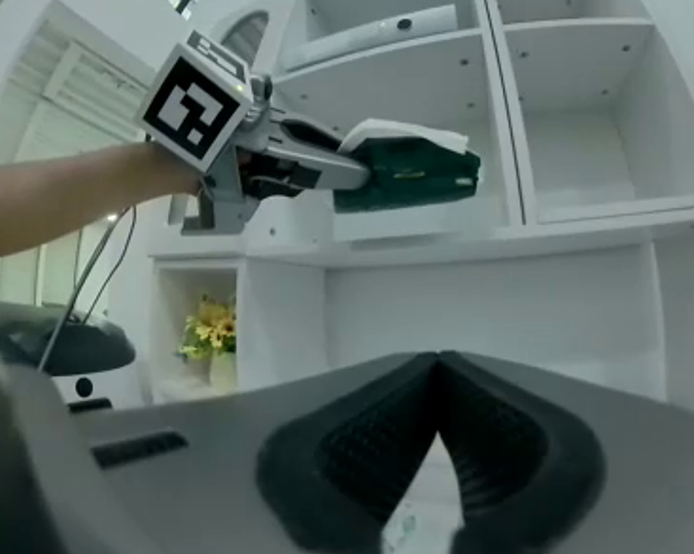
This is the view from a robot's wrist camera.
Operator: In terms of distance from the camera, does pixel [520, 282] exceed pixel [505, 93]? Reply YES or NO.
Robot: YES
Operator: Along the viewing direction, how far away is pixel [326, 161]? Report lengths in cm. Just the number.
Robot: 22.7
Operator: how far away is pixel [615, 34] from the camera in this shot
Report lengths in cm. Just the number.
Robot: 20.0
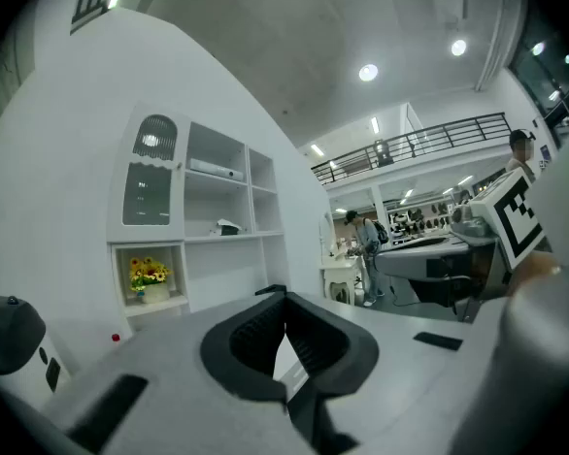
Operator: In terms of distance from the camera, does pixel [201, 181] exceed pixel [225, 265]? Reply YES or NO.
Robot: NO
Operator: Along the viewing direction, how far away is pixel [161, 295]? Report lengths in cm. Just the number.
Robot: 47.5
Operator: how far away is pixel [219, 112] from the camera in this shot
Report lengths in cm. Just the number.
Robot: 99.5
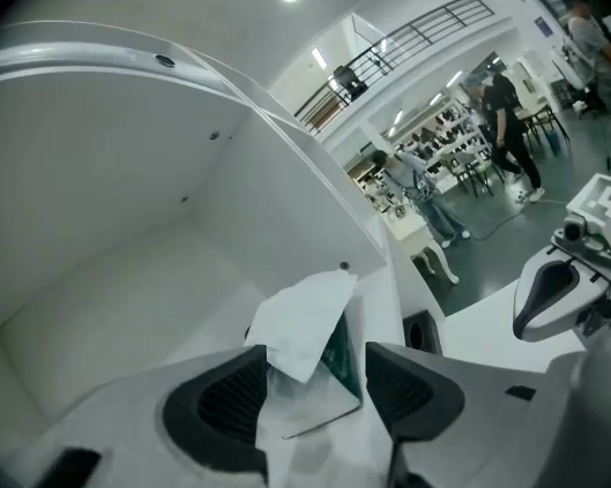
Operator: In terms of distance from the camera, does pixel [423, 237] exceed pixel [304, 268]? Reply YES or NO.
Robot: YES
Operator: Along the viewing direction, how far away is pixel [244, 170]? Report lengths in cm. Just the number.
Robot: 25.6
Operator: how far away is pixel [408, 250] from the camera in this shot
Report lengths in cm. Just the number.
Robot: 150.4
